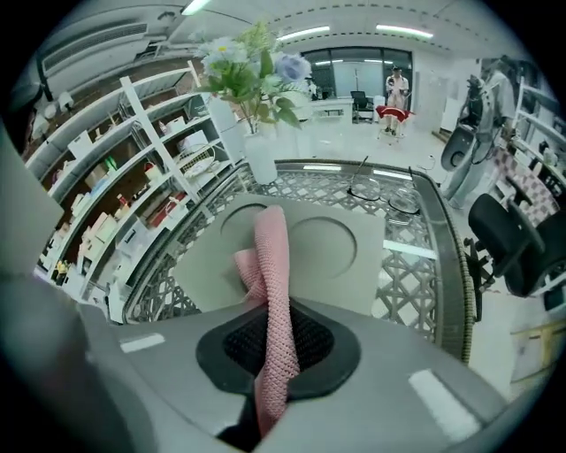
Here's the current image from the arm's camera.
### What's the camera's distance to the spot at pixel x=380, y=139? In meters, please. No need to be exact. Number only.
2.0

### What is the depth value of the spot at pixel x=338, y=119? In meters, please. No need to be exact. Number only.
1.0

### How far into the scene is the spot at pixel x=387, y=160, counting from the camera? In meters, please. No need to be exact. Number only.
1.5

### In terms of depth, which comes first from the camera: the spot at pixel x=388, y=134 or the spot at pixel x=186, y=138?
spot at pixel x=186, y=138

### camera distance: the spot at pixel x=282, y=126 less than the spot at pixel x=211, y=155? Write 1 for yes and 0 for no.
0

